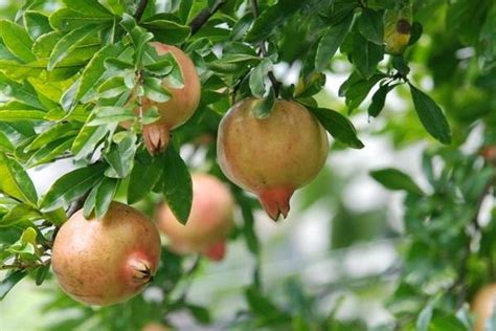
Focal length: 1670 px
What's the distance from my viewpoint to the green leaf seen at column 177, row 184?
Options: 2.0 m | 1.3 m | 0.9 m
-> 1.3 m
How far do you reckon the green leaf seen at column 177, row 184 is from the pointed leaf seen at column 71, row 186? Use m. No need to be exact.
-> 0.1 m.
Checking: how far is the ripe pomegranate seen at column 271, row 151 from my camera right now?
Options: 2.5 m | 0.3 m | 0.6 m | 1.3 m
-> 1.3 m
